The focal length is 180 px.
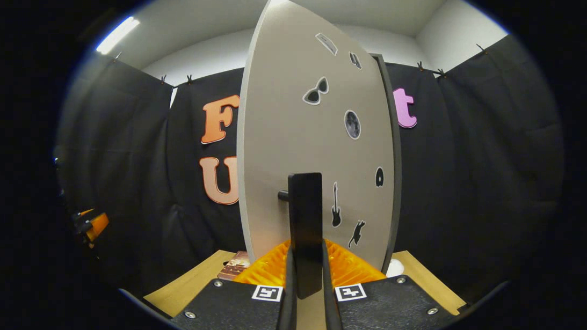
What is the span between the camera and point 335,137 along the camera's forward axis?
23.1 cm

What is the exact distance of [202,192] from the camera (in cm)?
94.1

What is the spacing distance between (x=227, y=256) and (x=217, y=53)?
2.006 meters

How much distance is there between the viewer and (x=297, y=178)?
0.137m

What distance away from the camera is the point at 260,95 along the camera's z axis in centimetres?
15.5

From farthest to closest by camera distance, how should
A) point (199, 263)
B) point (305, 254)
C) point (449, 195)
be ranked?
point (199, 263) → point (449, 195) → point (305, 254)

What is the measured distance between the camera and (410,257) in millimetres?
644

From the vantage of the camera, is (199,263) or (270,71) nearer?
(270,71)

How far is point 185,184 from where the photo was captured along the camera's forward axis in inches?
37.76

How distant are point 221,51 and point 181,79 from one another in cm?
52.4

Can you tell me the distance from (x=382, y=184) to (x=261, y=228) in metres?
0.296

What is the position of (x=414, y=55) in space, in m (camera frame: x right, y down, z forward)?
(1.241, -1.314, 1.089)

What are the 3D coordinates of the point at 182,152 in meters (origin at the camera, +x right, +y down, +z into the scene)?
(-0.730, -0.087, 0.956)

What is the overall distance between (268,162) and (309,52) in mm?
203

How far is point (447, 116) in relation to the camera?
78.1 centimetres

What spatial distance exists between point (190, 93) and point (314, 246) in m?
1.355

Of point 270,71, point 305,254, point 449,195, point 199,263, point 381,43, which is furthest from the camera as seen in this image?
point 381,43

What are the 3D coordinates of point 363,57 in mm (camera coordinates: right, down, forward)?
(181, -327, 345)

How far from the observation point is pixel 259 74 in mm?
153

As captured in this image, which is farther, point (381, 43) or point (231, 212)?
point (381, 43)

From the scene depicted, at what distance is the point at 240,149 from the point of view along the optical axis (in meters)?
0.146

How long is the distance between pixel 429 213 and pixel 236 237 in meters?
1.167
